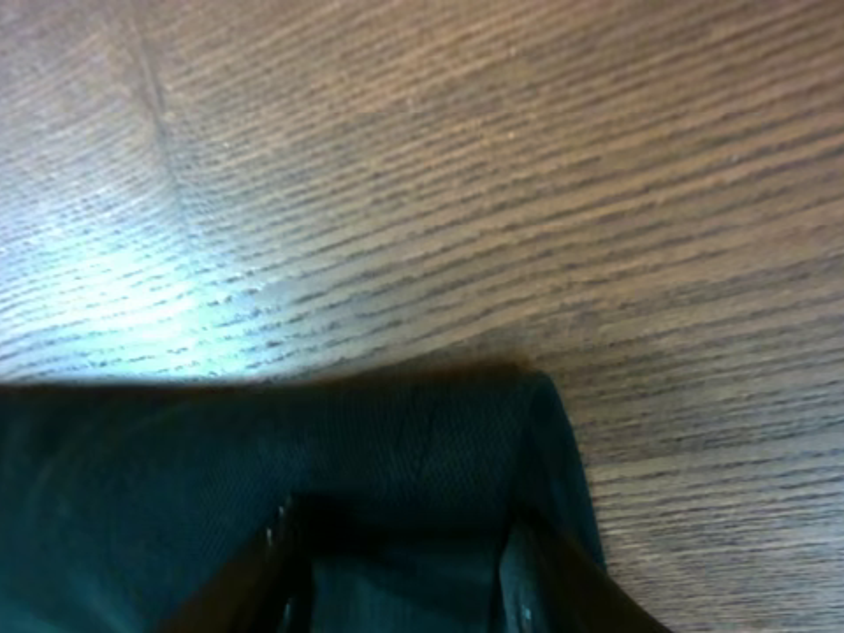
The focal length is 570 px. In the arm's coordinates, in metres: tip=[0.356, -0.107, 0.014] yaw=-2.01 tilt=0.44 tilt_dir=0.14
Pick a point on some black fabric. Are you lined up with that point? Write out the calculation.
Black fabric: at (62, 502)
Spot straight below the gripper: (419, 519)
Gap right in the image ≈ -0.083 m
Gap up in the image ≈ -0.008 m (measured parallel to the ground, though from here the point appears above the landing spot)
Image right, in the arm's axes = (cos(yaw), sin(yaw)) = (cos(-2.01), sin(-2.01)) = (-0.425, -0.905)
Image up, in the arm's axes = (-sin(yaw), cos(yaw)) = (0.905, -0.425)
Move = gap right × image right + gap up × image up = -0.083 × (-0.425, -0.905) + (-0.008) × (0.905, -0.425) = (0.028, 0.079) m
Goal = tip + move = (0.356, -0.107) + (0.028, 0.079) = (0.384, -0.028) m
Distance to move = √(0.028² + 0.079²) = 0.084 m
Lined up (within 0.02 m)? 0.084 ≥ 0.02, so no
